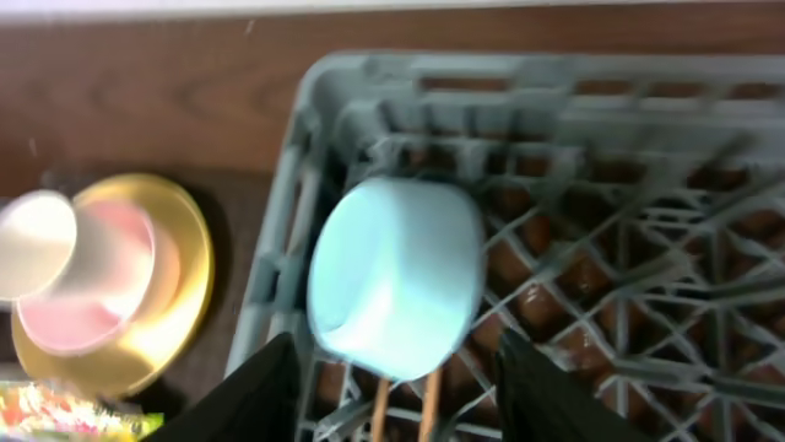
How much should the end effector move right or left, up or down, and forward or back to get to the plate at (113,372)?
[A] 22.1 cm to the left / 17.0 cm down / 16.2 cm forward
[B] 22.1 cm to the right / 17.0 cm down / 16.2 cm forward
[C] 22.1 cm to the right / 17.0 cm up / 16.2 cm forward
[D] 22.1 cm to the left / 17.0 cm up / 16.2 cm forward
A
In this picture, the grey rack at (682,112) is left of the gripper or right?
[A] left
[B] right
B
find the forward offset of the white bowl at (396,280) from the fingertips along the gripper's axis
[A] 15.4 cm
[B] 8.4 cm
B
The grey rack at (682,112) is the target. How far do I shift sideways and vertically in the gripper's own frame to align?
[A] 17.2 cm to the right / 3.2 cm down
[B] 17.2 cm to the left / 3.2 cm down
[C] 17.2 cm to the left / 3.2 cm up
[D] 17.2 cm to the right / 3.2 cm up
D
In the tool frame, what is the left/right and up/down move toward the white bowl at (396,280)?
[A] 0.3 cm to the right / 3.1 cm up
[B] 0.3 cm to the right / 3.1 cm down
B
